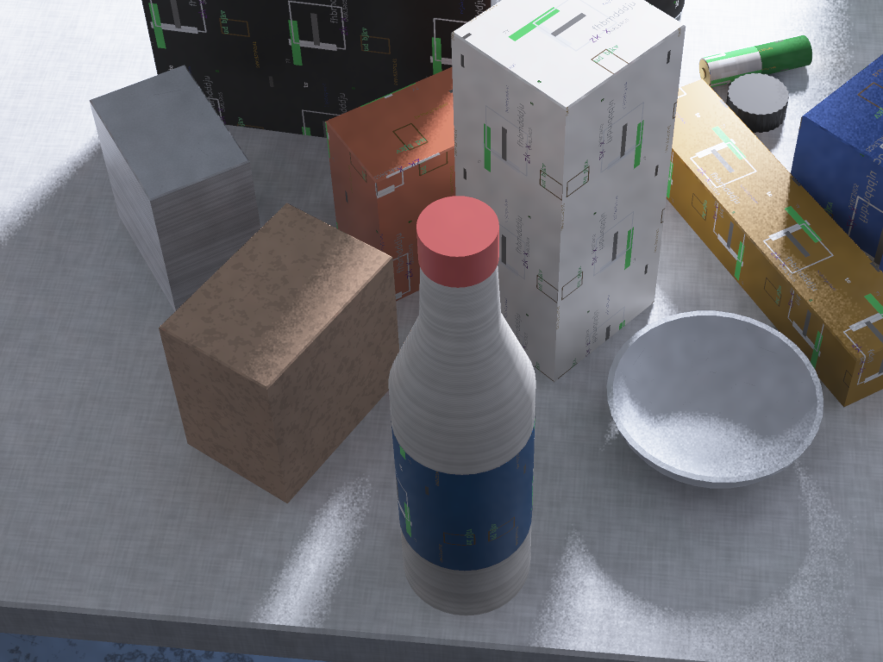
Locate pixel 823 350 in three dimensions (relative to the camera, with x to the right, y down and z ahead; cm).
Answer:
(19.1, 1.0, 82.3)

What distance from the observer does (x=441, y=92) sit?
2.764ft

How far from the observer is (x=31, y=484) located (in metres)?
0.811

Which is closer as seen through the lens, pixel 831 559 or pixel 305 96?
pixel 831 559

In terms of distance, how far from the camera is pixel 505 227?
2.587ft

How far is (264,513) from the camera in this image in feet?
2.614

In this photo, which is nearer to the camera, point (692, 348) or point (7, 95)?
point (692, 348)

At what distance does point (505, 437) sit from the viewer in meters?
0.659

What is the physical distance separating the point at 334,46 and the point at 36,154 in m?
0.192

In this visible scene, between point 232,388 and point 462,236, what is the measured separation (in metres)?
0.194

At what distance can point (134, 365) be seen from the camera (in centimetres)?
85.6

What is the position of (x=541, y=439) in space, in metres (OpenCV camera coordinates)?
(0.050, 0.054, 0.820)

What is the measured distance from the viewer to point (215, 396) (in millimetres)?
765

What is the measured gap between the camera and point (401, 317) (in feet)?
2.861

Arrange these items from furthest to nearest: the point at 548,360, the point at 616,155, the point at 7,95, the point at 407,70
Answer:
1. the point at 7,95
2. the point at 407,70
3. the point at 548,360
4. the point at 616,155

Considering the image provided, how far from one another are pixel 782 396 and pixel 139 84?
14.44 inches

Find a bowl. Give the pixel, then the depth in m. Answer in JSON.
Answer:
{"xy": [714, 398], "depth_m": 0.828}

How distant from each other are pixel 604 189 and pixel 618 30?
0.076m

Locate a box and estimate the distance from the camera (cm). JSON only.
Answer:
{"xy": [176, 179], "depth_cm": 81.6}
